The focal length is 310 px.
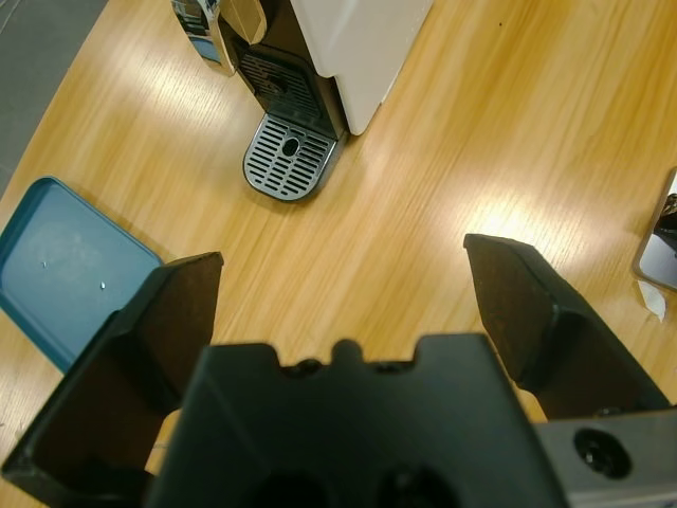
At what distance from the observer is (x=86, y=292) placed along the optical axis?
0.360 meters

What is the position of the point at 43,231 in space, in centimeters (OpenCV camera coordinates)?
(-37.2, -5.3, 38.0)

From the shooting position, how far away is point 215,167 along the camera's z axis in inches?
13.85

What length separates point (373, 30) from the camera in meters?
0.238

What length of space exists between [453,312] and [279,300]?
17.1cm

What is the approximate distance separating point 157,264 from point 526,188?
0.386 metres

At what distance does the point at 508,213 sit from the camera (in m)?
0.292

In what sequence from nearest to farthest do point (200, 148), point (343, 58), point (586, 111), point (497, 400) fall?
point (497, 400), point (343, 58), point (586, 111), point (200, 148)

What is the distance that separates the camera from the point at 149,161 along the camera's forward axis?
0.368 m

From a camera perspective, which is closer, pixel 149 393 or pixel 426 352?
pixel 426 352

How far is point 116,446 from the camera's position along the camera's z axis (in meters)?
0.069

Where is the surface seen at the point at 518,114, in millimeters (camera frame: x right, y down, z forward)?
(166, -153, 300)

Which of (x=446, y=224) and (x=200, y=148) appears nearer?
(x=446, y=224)

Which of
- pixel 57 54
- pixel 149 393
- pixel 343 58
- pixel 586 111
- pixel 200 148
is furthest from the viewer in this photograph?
pixel 57 54

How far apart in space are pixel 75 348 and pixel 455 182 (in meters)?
0.452

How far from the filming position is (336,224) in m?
0.320

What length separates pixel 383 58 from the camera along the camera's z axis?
275mm

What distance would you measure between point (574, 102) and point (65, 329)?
1.941 ft

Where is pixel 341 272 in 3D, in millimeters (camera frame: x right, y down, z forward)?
(-4, -2, 314)

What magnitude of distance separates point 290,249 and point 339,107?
5.51 inches

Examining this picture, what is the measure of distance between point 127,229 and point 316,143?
24.4cm

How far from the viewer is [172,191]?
1.174ft

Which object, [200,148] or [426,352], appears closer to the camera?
[426,352]
